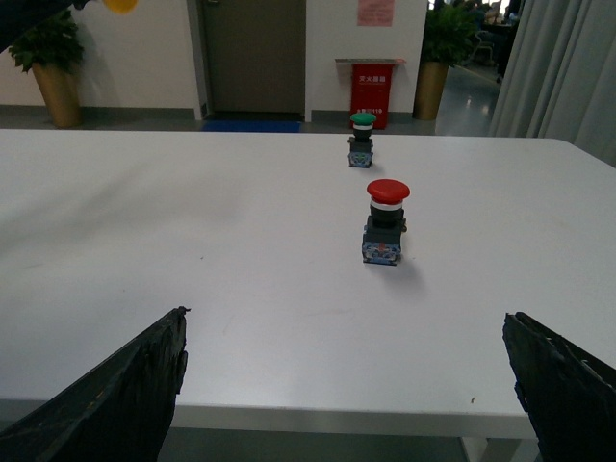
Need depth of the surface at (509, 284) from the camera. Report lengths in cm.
34.7 cm

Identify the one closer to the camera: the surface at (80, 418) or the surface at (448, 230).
the surface at (80, 418)

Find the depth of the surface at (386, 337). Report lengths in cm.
29.1 cm

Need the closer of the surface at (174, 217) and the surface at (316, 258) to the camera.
the surface at (316, 258)

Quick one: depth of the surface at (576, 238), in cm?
41.9 cm

